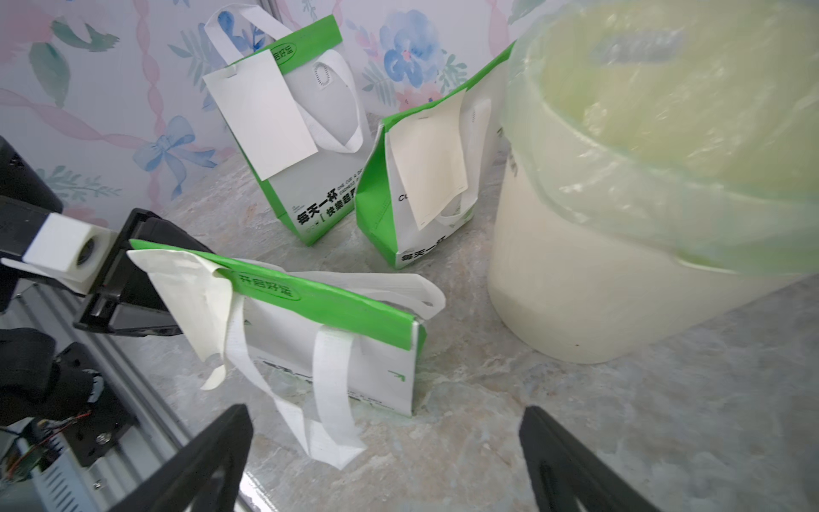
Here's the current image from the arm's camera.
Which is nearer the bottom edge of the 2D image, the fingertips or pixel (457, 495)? pixel (457, 495)
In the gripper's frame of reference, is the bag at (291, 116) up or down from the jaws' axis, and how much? up: 7.3 centimeters
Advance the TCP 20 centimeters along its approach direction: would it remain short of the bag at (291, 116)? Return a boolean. true
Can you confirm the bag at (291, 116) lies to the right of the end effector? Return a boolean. false
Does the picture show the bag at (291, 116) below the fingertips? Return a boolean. false
